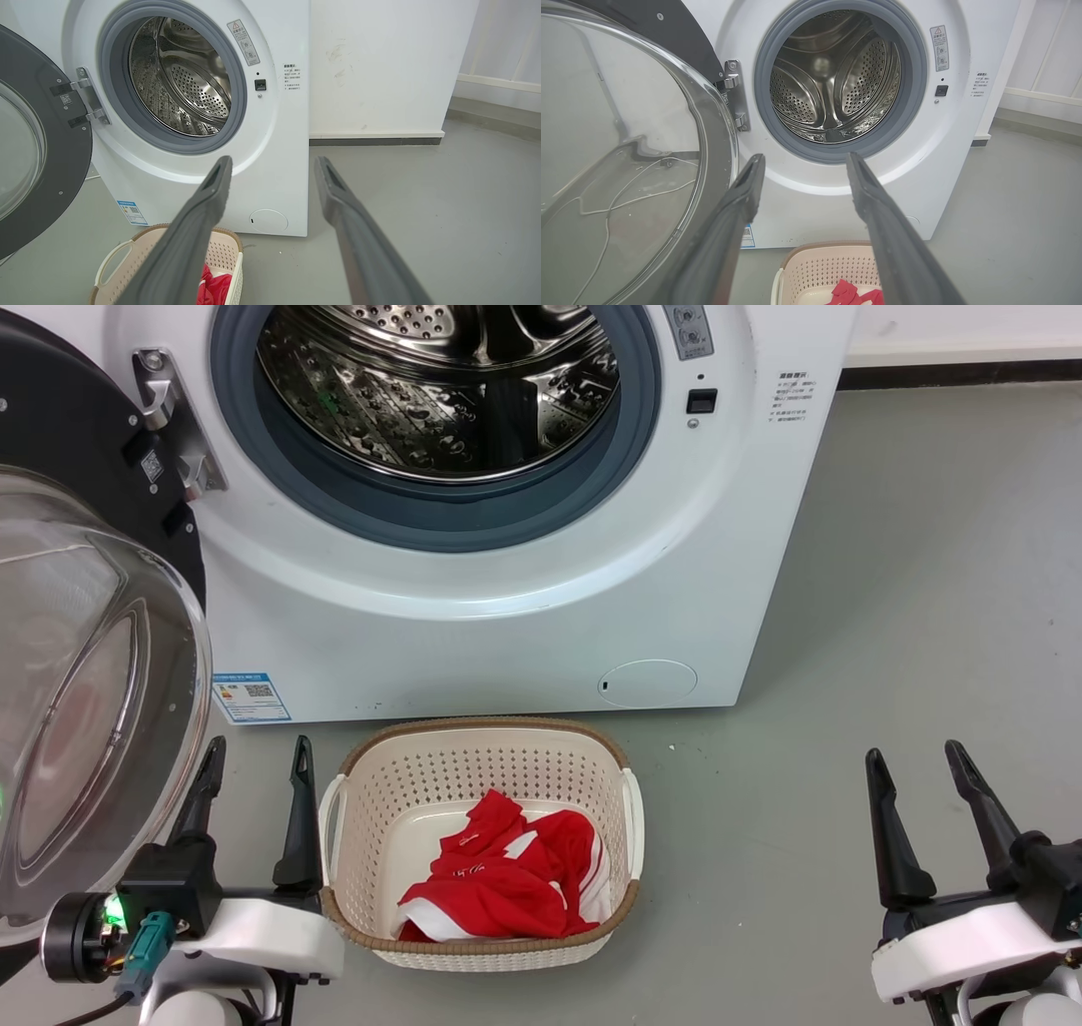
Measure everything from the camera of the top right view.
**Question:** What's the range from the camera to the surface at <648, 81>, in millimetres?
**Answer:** 223mm.

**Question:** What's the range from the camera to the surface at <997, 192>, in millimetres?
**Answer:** 842mm.

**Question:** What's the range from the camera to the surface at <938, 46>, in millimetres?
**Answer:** 378mm.

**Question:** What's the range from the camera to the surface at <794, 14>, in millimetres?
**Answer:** 356mm.

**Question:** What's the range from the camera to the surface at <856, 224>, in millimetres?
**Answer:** 576mm.

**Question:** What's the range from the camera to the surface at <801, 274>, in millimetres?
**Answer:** 507mm.

